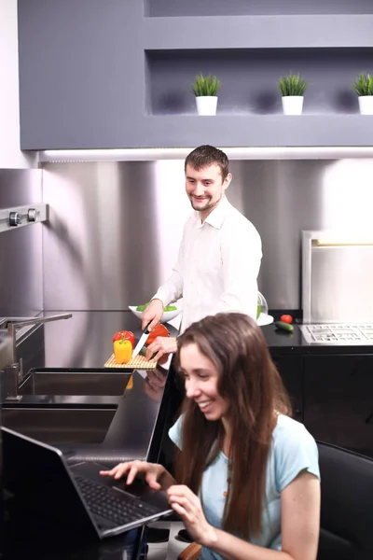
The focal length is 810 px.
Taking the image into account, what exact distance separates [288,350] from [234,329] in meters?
1.94

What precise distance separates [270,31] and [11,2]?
3.84ft

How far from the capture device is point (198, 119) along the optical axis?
3738 millimetres

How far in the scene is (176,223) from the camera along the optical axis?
13.3 feet

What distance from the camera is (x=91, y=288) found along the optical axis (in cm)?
407

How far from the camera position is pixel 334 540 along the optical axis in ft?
5.44

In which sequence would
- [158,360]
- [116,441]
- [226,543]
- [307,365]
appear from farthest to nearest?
[307,365]
[158,360]
[116,441]
[226,543]

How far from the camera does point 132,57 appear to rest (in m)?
3.71

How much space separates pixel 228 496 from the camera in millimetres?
1636

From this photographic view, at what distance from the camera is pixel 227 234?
3.00 m

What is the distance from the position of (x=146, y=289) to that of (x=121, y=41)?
1.21 meters

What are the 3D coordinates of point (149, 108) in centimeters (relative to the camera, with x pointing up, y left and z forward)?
(84, 18, 395)

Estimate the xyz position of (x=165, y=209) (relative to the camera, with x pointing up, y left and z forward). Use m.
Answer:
(0.35, 0.10, 4.03)

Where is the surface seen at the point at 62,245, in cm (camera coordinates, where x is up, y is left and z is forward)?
(17, 63, 405)

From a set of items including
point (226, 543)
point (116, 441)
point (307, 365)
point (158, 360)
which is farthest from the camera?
point (307, 365)

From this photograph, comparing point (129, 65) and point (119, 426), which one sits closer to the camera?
point (119, 426)

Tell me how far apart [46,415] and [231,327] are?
1003mm

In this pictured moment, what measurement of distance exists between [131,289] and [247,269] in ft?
4.12

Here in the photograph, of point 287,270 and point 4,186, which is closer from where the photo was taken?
point 4,186

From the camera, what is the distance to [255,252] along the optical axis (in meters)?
2.96

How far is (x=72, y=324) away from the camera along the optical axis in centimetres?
370

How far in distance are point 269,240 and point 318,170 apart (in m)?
0.42

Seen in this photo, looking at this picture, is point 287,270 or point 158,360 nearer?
point 158,360
